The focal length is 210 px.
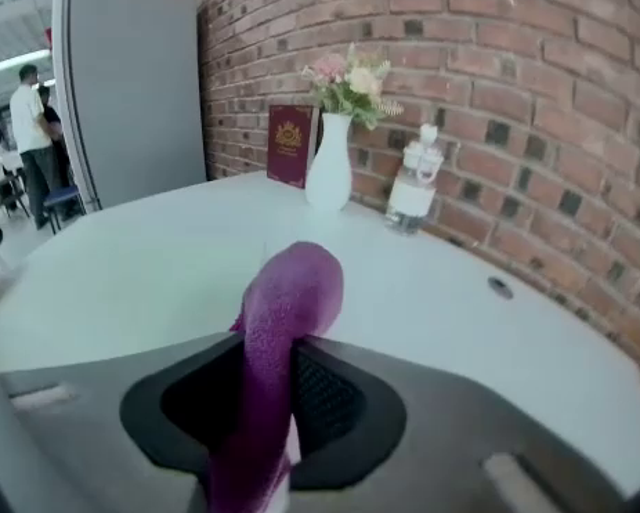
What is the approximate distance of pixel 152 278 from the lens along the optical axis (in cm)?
23.2

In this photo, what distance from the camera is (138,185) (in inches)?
23.47

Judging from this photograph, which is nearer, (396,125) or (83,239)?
(83,239)

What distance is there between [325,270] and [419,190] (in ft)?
1.08

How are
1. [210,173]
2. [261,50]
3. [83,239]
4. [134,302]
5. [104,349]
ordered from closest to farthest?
[104,349] < [134,302] < [83,239] < [261,50] < [210,173]

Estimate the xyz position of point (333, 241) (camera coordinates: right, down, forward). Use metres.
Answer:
(0.025, -0.027, 0.384)

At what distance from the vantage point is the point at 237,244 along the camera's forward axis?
1.085ft

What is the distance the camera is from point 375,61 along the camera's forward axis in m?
0.35

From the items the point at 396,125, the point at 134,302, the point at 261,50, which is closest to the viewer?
the point at 134,302

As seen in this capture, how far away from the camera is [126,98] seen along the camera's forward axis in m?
0.40

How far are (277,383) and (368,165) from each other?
0.50 meters

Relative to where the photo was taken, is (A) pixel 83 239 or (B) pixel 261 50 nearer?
(A) pixel 83 239

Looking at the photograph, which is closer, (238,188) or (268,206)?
(268,206)

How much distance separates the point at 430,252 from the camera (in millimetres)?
405

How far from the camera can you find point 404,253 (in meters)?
0.39

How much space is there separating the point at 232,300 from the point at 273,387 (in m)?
0.17

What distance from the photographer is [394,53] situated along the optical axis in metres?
0.32

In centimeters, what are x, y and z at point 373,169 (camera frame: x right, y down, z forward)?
(13.5, -20.4, 48.1)

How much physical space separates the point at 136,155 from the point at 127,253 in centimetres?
59.4

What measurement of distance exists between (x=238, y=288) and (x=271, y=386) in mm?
184

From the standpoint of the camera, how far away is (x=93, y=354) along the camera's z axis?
0.429 ft

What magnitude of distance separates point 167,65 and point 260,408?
39.35 inches

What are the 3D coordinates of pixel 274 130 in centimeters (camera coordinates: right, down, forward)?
(-11.9, -36.3, 52.7)
